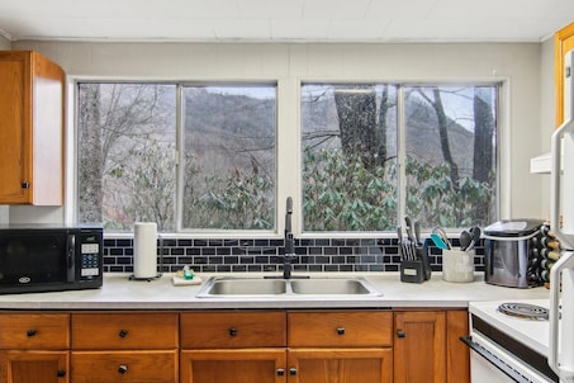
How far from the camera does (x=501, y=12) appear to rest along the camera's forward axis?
2248 mm

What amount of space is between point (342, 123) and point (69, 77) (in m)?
1.69

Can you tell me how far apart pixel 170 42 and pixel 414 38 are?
4.79ft

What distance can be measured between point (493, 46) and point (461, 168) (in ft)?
2.49

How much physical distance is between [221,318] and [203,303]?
106 mm

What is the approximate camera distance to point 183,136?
2781 millimetres

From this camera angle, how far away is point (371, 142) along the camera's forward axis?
2805 mm

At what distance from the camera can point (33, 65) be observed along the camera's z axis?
90.7 inches

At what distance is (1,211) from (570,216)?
278 centimetres

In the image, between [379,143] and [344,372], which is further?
[379,143]

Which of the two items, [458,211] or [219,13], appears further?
[458,211]

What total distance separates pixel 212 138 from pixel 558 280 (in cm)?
208

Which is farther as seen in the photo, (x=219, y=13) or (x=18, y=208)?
(x=18, y=208)

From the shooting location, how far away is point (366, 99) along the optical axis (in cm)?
280

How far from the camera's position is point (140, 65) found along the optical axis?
268cm

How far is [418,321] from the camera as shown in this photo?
82.3 inches

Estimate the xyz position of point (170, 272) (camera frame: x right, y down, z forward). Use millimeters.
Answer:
(-695, 477, 2693)

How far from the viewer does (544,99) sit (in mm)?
2676

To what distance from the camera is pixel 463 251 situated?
8.32 feet

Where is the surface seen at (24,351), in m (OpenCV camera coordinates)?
(-1.18, 0.72, 2.04)

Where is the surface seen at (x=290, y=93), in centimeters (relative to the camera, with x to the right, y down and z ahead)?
(2, -60, 270)
